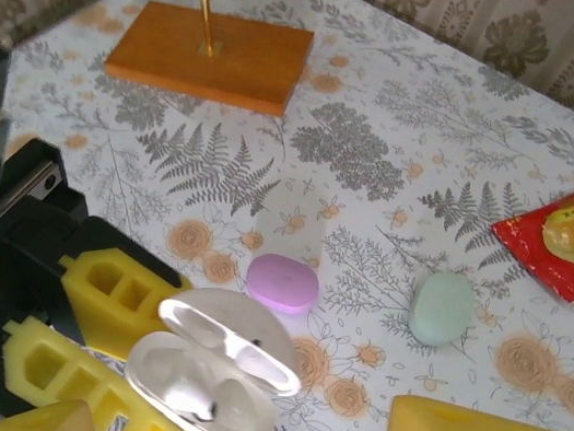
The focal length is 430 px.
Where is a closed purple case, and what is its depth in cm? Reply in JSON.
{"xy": [282, 281], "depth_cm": 34.0}
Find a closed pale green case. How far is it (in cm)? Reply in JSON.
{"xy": [441, 306], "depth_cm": 32.6}
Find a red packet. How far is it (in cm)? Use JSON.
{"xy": [550, 241], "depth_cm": 35.7}
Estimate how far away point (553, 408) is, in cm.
31.3
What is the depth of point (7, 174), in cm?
14.2
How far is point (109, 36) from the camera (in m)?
0.53
